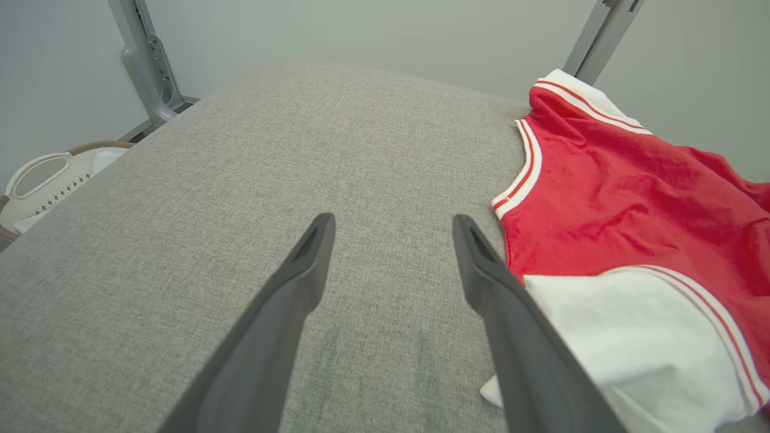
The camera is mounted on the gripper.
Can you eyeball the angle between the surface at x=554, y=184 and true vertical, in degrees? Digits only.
84

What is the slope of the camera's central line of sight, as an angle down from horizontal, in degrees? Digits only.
49

